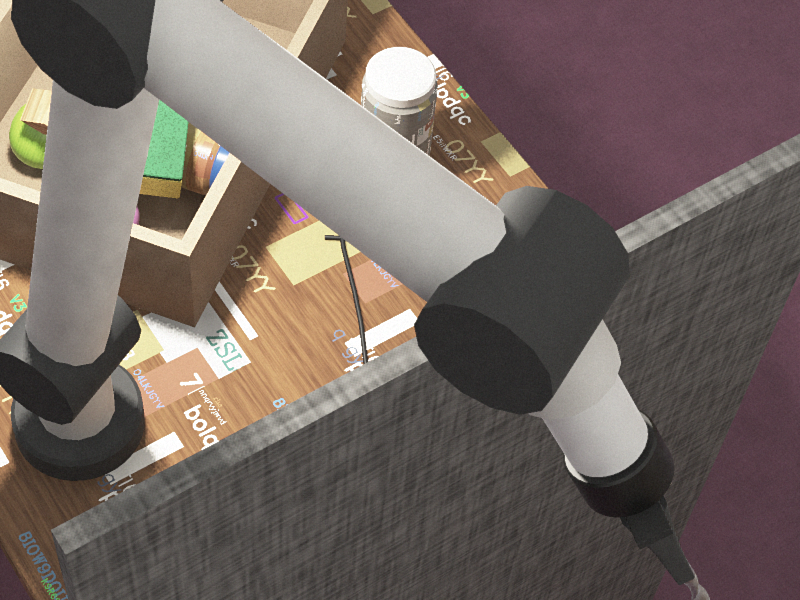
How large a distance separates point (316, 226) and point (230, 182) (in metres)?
0.148

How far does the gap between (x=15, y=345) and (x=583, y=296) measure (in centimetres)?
61.7

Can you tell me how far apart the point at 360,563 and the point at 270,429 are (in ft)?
0.946

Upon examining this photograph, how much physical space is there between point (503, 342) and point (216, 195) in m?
0.689

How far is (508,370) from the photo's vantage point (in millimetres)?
965

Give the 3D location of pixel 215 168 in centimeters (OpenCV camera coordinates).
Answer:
(-18.1, -12.9, 167.7)

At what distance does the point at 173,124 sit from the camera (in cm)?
164.4

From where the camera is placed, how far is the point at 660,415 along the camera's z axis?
1.531 meters

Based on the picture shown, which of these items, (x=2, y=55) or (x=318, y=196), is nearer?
(x=318, y=196)

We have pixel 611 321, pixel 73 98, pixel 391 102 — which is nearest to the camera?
pixel 73 98

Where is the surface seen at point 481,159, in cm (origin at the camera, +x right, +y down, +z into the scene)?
(8.5, -14.6, 178.0)

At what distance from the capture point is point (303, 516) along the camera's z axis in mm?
1235

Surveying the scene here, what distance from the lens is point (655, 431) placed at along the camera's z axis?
107.9 cm

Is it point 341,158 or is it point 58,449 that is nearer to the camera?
point 341,158

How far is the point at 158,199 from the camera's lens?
1723 millimetres

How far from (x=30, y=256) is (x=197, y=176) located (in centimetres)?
17.9

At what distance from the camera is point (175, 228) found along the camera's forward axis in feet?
5.593

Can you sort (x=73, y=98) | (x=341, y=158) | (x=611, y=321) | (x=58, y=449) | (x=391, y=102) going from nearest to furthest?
(x=341, y=158), (x=73, y=98), (x=611, y=321), (x=58, y=449), (x=391, y=102)

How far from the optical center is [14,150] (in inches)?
66.97

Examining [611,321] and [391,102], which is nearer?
[611,321]

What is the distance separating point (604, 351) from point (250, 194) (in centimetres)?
73.9

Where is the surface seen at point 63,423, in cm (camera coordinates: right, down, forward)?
(-28.7, 10.5, 145.8)

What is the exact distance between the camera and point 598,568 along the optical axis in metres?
1.792
